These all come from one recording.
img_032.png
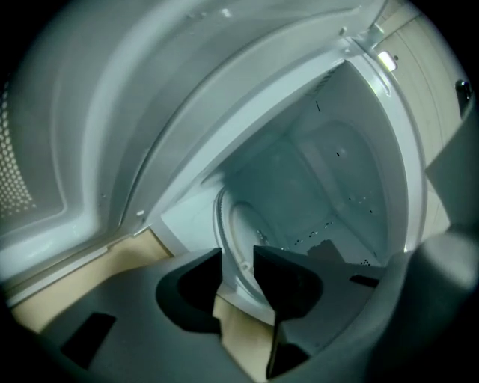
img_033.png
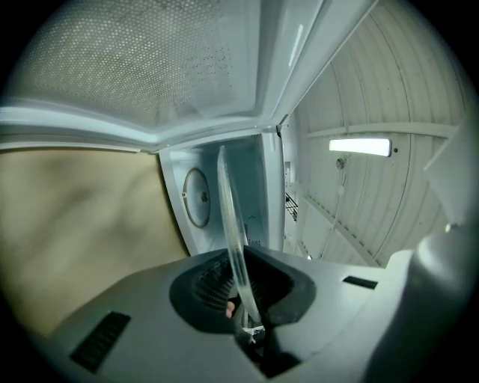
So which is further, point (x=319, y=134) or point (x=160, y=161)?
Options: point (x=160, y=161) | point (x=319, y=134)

point (x=319, y=134)

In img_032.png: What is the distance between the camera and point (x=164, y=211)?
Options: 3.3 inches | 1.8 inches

3.3 inches

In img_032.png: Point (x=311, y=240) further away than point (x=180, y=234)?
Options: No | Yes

Yes

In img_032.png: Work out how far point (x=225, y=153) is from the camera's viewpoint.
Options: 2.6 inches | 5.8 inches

2.6 inches

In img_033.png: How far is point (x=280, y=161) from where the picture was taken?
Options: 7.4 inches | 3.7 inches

7.4 inches

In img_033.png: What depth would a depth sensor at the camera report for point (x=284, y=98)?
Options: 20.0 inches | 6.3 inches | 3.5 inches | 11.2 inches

3.5 inches

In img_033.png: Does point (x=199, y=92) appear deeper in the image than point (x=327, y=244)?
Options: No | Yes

No

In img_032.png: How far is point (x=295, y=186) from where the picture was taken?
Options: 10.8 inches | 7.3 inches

10.8 inches

